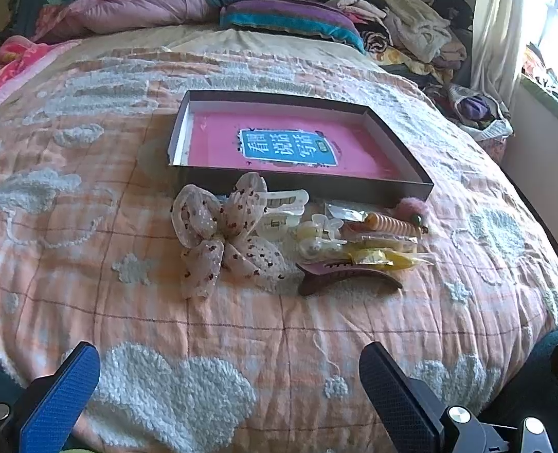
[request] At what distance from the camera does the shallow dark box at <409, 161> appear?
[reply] 39.9 cm
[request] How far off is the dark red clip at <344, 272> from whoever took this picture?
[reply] 25.9 cm
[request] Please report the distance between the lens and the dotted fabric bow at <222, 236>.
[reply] 25.7 cm
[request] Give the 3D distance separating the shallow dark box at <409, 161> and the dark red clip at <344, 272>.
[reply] 22.6 cm
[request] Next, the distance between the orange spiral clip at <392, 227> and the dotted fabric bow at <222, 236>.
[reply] 16.9 cm
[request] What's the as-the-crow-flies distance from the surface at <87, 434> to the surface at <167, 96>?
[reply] 51.3 cm
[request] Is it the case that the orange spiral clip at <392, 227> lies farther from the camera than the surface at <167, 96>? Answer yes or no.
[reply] No
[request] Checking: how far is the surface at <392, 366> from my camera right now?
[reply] 9.1 cm
